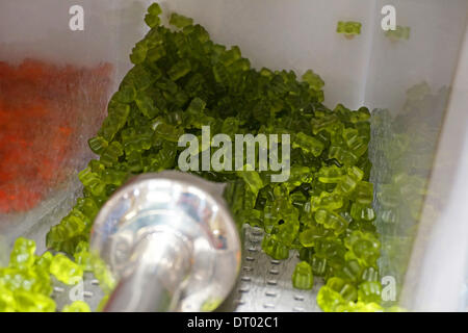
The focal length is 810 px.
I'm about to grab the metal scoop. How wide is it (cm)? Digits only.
7.3
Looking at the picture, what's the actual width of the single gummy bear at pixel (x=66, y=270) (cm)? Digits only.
1.3
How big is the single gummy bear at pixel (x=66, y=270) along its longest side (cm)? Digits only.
1.9
